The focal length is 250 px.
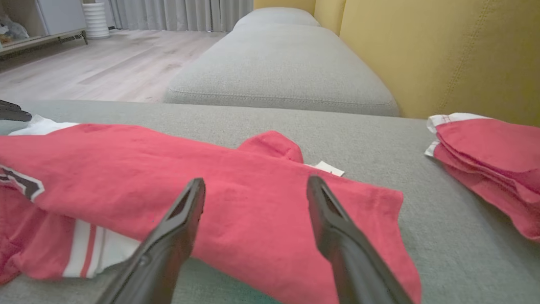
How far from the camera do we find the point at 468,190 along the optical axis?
0.239 meters

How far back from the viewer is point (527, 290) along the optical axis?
16.0 centimetres

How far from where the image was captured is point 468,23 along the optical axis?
1.469ft

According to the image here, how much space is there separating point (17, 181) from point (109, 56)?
8.150ft

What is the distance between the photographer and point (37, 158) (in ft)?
0.468

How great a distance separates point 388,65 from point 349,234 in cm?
75.1

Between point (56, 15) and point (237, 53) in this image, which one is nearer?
point (237, 53)

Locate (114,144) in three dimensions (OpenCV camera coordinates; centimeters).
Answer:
(-11.2, -0.6, 17.3)

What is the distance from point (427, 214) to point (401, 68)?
533 mm

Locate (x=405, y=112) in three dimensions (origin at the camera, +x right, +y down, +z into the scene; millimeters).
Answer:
(305, -88, 593)

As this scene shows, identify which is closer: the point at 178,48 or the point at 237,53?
the point at 237,53

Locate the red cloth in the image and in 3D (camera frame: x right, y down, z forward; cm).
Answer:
(155,175), at (-7.3, 1.5, 15.4)

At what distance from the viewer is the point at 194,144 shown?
190 millimetres

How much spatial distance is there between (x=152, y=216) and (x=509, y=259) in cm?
24.4

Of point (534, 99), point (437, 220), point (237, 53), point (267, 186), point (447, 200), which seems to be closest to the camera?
point (267, 186)

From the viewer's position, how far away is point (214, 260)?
13.0 centimetres

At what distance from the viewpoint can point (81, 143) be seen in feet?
0.536

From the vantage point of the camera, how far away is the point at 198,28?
3.375 meters
